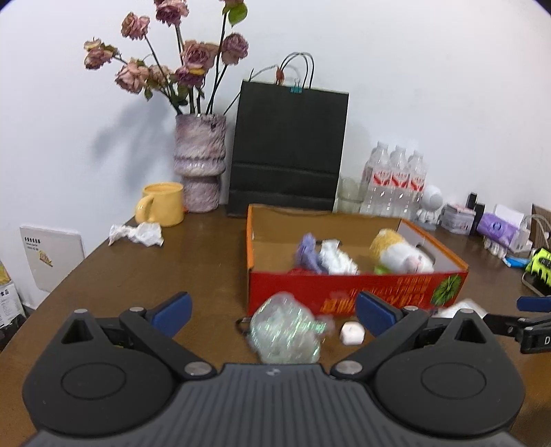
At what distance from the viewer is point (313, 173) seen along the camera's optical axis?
0.586 metres

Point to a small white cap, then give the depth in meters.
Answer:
[352, 334], 0.268 meters

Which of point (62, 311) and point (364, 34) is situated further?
point (364, 34)

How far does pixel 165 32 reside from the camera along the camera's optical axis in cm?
51.8

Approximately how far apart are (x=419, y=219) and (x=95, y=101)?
108.6cm

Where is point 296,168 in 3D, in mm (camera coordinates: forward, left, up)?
(583, -51, 143)

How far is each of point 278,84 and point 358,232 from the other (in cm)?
37.8

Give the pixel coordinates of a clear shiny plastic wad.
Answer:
[284,332]

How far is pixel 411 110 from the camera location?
63.2 centimetres

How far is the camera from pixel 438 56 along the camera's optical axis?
554 millimetres

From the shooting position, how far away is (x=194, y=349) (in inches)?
9.39

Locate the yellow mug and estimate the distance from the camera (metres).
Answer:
[162, 205], 0.497 metres

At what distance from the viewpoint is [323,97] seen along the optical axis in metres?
0.527

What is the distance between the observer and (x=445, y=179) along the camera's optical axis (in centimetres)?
71.5

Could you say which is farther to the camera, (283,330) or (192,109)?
(192,109)

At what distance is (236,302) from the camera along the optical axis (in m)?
0.321

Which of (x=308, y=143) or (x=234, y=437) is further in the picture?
(x=308, y=143)

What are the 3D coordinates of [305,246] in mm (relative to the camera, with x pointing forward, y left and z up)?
(393, -48, -25)

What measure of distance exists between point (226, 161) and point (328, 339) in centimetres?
53.2

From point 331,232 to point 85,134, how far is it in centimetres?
78.7
